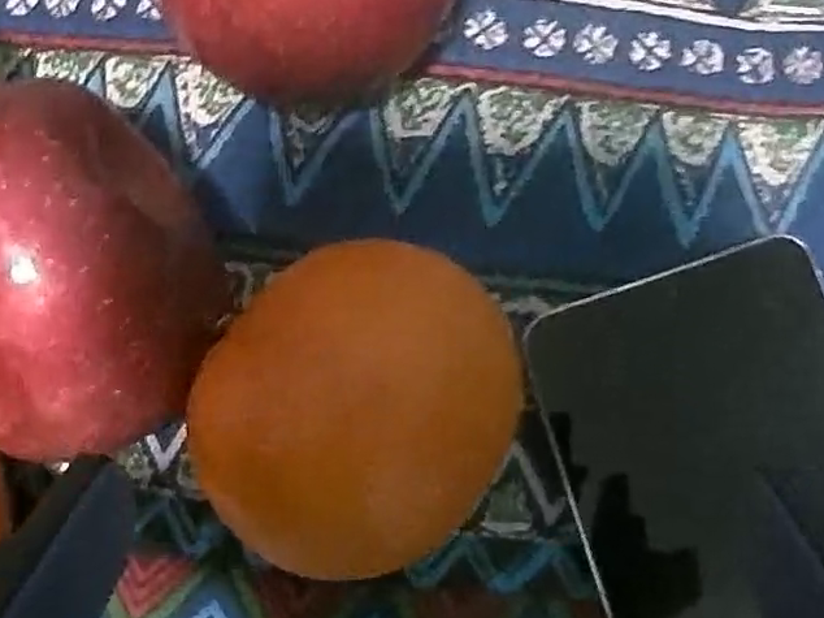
> The orange at 359,407 width?
About 5.0 centimetres
> Find the real distance, not the image one, between the orange at 359,407 and the black phone at 720,459.
About 9.1 centimetres
